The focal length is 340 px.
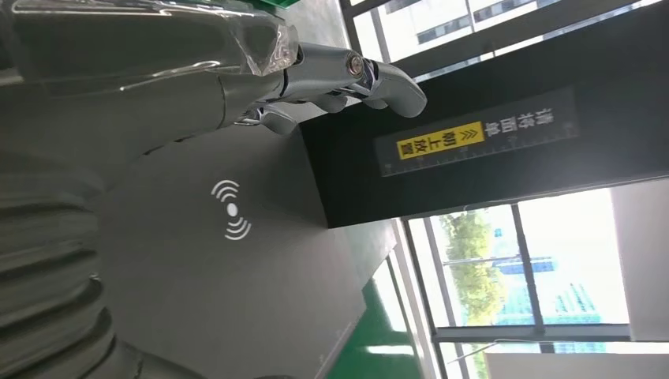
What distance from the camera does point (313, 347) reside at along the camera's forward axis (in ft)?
1.236

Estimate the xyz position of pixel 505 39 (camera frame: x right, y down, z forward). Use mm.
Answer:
(1174, -1014, 2328)

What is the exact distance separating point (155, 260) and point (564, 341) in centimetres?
385.6

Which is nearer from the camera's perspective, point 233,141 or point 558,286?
point 233,141

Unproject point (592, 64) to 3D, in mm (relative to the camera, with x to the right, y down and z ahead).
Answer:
(231, -110, 302)

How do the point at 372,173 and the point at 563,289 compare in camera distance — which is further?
the point at 563,289

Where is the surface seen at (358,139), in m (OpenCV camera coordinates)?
(0.029, -0.058, 0.414)

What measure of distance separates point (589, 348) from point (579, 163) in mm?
3655

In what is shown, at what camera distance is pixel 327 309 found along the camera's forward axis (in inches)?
16.79

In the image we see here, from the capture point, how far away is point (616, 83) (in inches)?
11.78

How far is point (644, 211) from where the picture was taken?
2301mm

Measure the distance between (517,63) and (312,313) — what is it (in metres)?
0.337

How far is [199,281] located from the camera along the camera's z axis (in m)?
0.240

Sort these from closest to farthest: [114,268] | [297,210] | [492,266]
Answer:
[114,268]
[297,210]
[492,266]

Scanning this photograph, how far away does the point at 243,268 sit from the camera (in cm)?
28.8

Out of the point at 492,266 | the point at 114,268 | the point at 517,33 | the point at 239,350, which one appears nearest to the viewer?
the point at 114,268

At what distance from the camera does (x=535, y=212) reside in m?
2.827

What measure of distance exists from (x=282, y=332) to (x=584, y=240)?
3217 millimetres

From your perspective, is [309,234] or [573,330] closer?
[309,234]

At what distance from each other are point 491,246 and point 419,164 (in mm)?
3099

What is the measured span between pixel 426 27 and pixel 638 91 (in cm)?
257.1

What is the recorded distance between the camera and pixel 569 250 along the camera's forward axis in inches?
110.97

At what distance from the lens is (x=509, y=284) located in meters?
3.145
